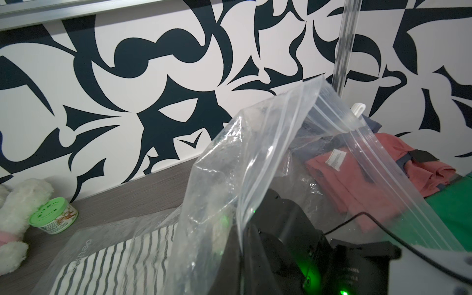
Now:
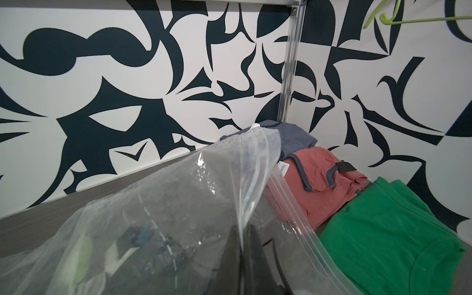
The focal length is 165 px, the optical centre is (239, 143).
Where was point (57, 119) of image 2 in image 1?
[137, 114]
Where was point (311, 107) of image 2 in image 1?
[373, 87]
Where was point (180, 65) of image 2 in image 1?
[229, 56]
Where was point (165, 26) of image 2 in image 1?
[216, 20]
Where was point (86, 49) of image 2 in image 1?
[155, 52]
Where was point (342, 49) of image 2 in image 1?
[421, 10]
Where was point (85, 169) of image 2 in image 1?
[156, 154]
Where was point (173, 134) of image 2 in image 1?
[224, 123]
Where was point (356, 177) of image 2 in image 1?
[439, 169]
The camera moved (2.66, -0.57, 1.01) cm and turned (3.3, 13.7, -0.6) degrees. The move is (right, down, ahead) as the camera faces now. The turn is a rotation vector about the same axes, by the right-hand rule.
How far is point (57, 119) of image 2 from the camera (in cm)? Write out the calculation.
In image 1: (137, 114)
Lens distortion: small
Without the rotation = (137, 114) rotated by (-3.3, -13.7, 0.6) degrees = (73, 117)
Shift in x = 73 − 57 = 16 px
Pixels from centre = 73 − 239 = -166 px
Depth = (focal length × move right − pixels from centre × move ahead) ÷ shift = (165 × 2.66 − (-166) × 1.01) ÷ 16 = (438.9 − (-167.66)) ÷ 16 = 606.56 ÷ 16 = 37.9 cm
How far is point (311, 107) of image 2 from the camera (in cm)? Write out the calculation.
In image 1: (373, 87)
Lens distortion: small
Without the rotation = (373, 87) rotated by (-3.3, -13.7, 0.6) degrees = (316, 105)
Shift in x = 316 − 311 = 5 px, too small to triangulate
Depth by eye ≈ 68.4 cm
